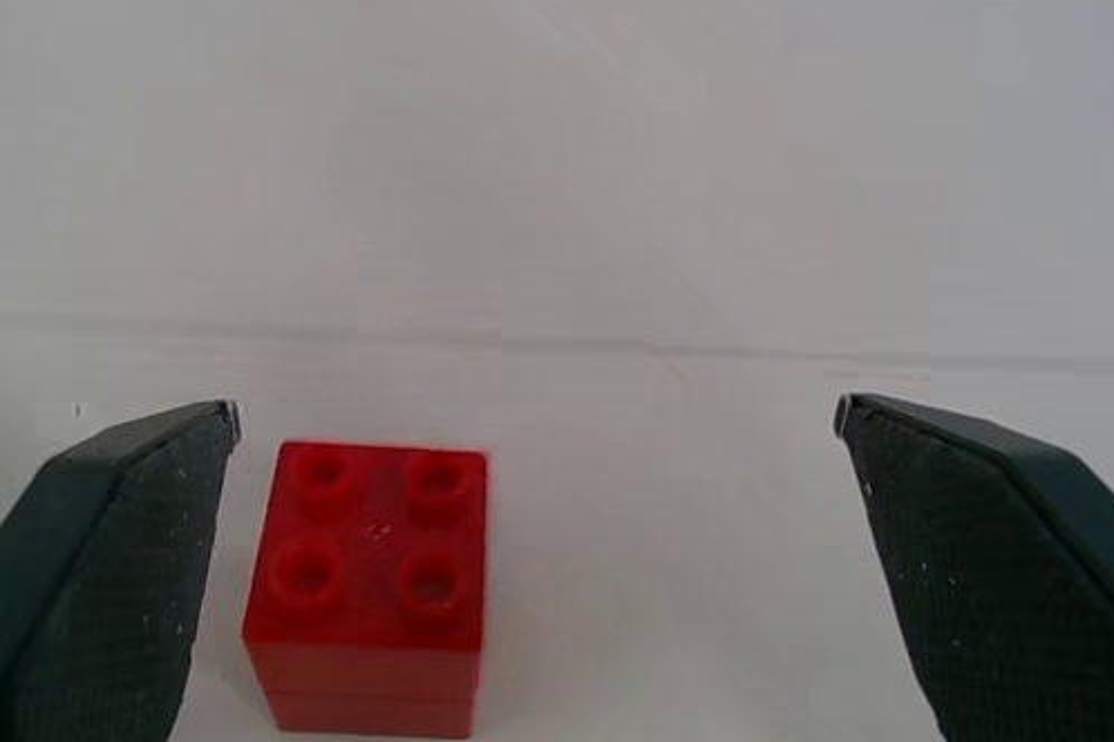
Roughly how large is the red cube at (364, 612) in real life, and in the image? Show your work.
Physical size ≈ 4.5 cm
Edge pixels: (358, 735), (373, 444)
Size in the image = sqrt((373 - 358)^2 + (735 - 444)^2) = 291 px
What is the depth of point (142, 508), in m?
0.075
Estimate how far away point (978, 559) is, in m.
0.075
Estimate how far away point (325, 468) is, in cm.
13.1
